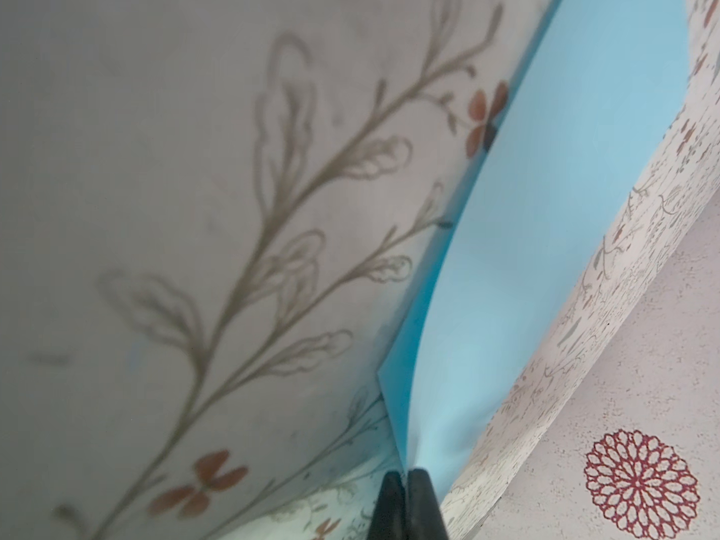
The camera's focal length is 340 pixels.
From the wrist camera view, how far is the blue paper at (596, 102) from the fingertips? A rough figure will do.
11cm
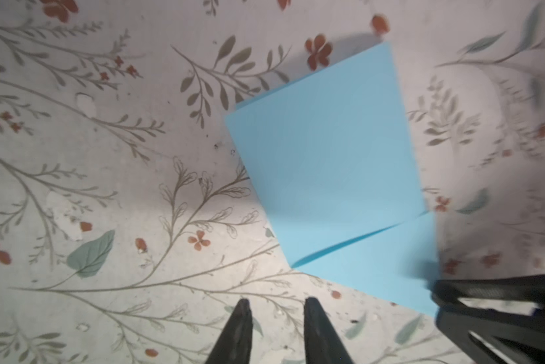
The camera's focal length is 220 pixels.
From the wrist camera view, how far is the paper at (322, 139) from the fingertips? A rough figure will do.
9cm
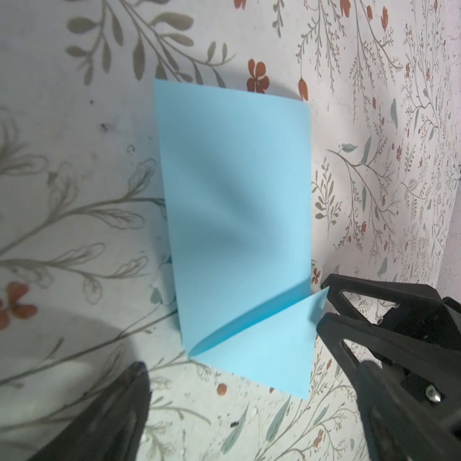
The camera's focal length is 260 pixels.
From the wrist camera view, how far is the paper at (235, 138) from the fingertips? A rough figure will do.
9cm
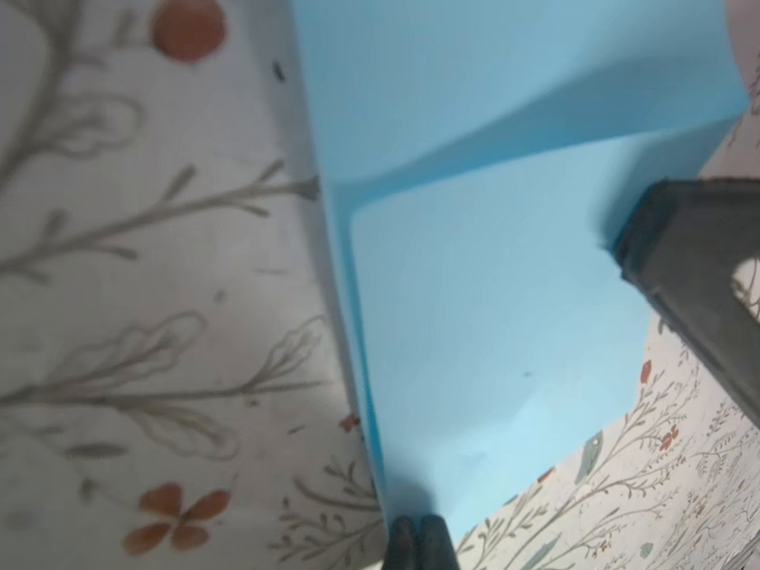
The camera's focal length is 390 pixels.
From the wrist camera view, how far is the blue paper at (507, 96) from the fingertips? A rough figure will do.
9cm
